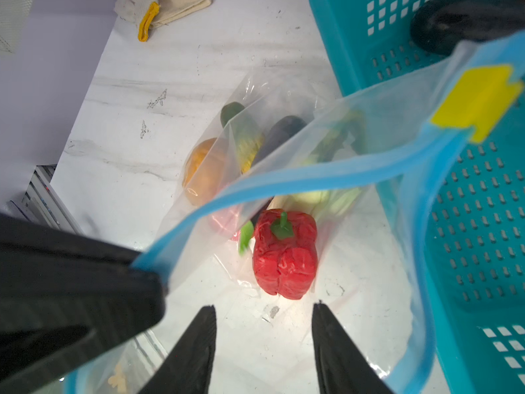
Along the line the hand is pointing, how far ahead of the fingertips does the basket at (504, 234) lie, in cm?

10.3

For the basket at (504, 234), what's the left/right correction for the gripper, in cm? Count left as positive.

-22.8

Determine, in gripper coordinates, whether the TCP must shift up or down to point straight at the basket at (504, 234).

down

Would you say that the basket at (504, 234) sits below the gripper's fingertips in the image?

no

